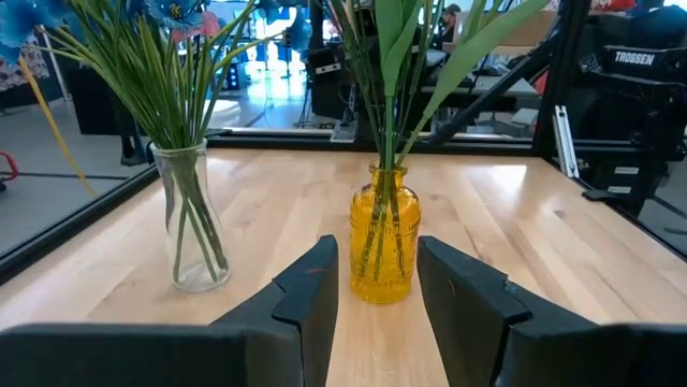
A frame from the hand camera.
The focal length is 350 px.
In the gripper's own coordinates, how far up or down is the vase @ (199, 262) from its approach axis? down by 4.7 inches
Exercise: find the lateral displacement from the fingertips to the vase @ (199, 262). left by 6.0 inches
